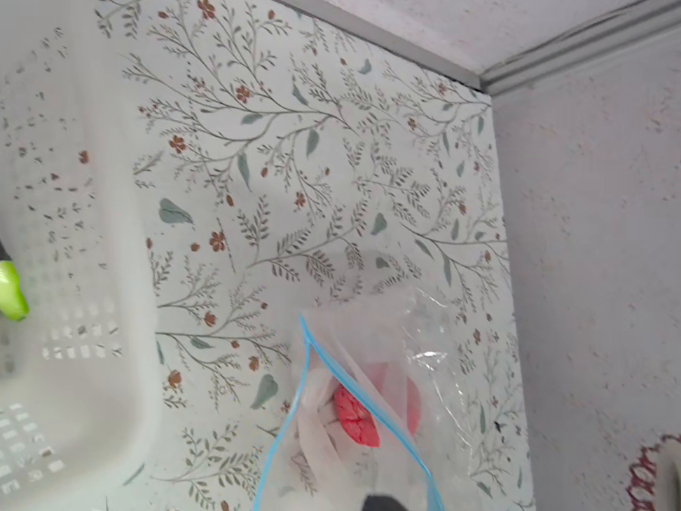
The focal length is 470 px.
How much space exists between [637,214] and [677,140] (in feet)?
0.284

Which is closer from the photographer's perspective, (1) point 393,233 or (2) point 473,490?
(1) point 393,233

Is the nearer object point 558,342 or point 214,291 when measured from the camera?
point 214,291

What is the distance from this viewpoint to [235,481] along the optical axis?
365mm

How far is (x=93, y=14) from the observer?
212 mm

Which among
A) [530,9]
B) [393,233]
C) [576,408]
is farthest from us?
[576,408]

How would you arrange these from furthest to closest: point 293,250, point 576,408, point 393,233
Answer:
point 576,408, point 393,233, point 293,250

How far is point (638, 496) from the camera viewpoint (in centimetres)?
72.2

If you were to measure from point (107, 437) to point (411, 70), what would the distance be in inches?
22.03

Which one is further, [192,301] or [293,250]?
[293,250]

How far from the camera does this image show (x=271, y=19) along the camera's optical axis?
0.460 metres

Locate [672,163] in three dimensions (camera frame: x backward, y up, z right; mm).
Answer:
(-721, 102, 366)

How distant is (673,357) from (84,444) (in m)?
0.702

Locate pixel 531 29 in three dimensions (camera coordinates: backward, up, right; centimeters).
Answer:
(-73.9, 27.9, 23.2)

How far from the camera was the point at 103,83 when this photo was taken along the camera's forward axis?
0.691 feet

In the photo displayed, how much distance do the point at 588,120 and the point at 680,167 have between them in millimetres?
112

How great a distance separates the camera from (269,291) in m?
0.417

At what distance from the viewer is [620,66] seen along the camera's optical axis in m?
0.754

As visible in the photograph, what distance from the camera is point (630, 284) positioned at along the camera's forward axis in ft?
2.423

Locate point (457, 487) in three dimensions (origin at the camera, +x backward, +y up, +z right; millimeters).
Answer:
(-594, -240, 117)

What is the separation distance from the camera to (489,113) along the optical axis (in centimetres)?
77.8

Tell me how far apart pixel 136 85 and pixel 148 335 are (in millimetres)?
214

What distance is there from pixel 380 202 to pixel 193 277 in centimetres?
26.0
